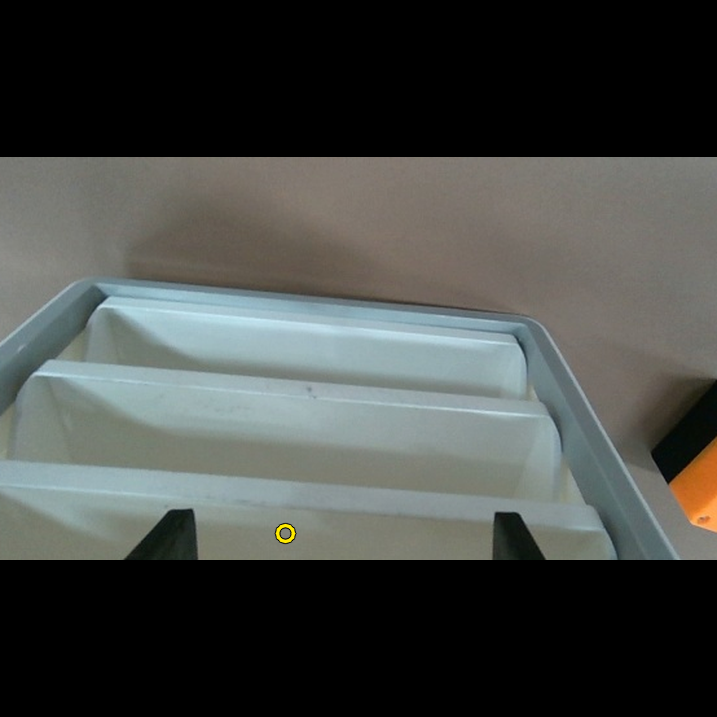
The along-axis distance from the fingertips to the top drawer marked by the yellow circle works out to 3 centimetres.
